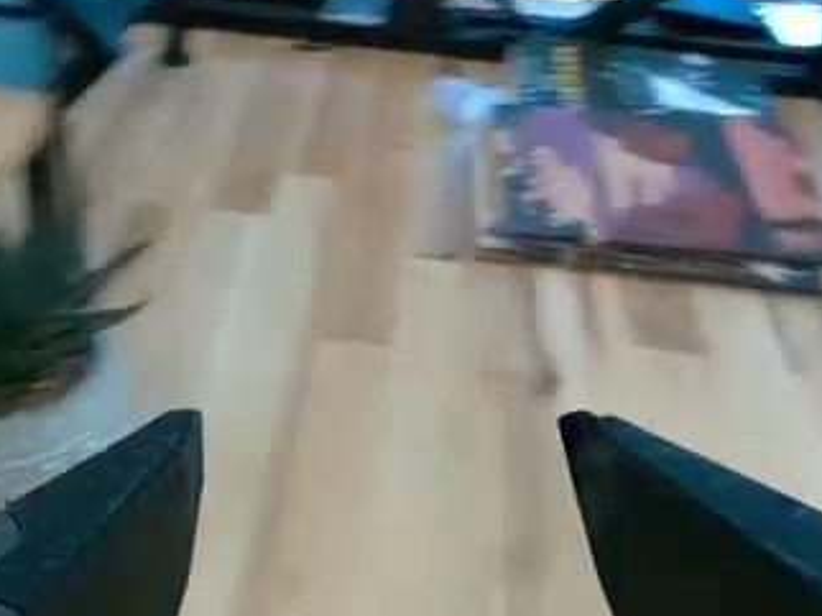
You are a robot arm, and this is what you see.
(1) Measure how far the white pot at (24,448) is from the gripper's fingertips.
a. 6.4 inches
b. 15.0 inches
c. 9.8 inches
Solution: c. 9.8 inches
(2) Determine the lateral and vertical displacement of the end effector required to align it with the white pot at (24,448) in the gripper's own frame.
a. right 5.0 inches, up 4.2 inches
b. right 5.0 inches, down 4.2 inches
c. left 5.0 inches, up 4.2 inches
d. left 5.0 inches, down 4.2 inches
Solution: d. left 5.0 inches, down 4.2 inches
